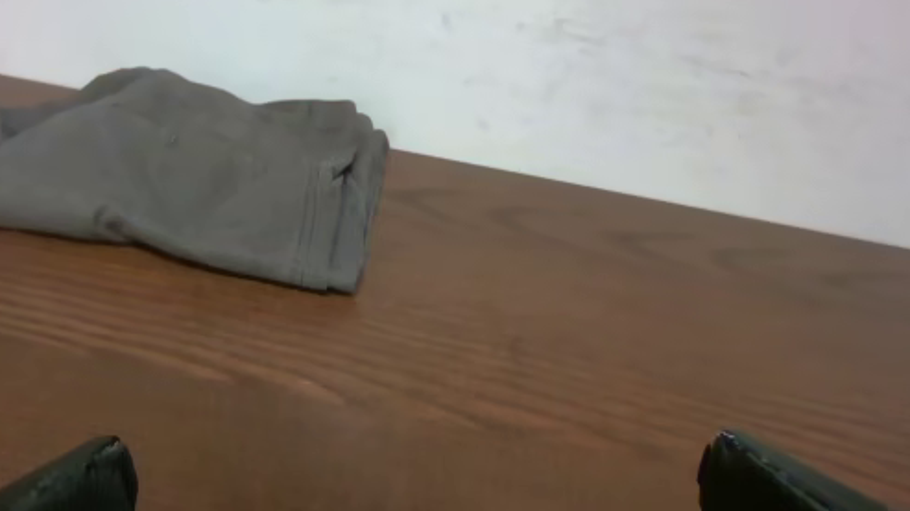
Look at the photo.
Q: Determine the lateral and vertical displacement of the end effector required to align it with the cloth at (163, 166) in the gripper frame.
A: 18.4 centimetres left, 6.0 centimetres down
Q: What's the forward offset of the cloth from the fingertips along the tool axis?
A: ~33.9 centimetres
